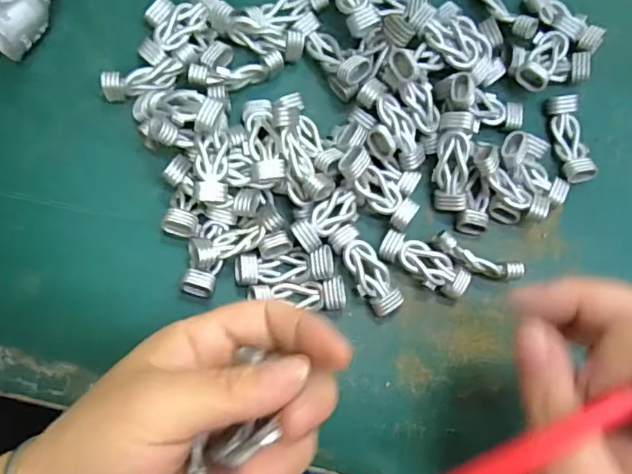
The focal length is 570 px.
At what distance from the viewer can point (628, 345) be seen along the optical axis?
7.05 inches

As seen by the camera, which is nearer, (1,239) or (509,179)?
(1,239)

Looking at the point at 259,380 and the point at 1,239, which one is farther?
the point at 1,239

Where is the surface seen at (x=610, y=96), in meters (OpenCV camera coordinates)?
(0.155, -0.073, 0.314)

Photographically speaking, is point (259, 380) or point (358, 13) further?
point (358, 13)

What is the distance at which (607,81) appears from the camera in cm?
31.5

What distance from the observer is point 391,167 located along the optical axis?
0.283 meters

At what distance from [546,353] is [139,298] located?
17.7 cm

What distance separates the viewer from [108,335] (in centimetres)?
25.9

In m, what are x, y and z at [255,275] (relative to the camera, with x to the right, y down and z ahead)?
(-0.029, 0.019, 0.262)

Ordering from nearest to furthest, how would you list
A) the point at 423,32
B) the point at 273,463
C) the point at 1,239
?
the point at 273,463 < the point at 1,239 < the point at 423,32

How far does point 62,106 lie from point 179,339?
0.136 metres

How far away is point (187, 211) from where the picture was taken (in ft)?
0.868

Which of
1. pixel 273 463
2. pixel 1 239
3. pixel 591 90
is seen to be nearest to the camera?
pixel 273 463

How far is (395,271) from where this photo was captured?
0.278 metres

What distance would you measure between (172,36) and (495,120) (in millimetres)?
164

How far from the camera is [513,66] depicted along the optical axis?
0.297 metres

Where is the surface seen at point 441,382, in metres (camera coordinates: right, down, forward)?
(0.061, 0.071, 0.275)

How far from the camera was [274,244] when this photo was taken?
10.39 inches

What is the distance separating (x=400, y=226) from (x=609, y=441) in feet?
0.408

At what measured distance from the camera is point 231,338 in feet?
0.711

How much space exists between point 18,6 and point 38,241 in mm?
105
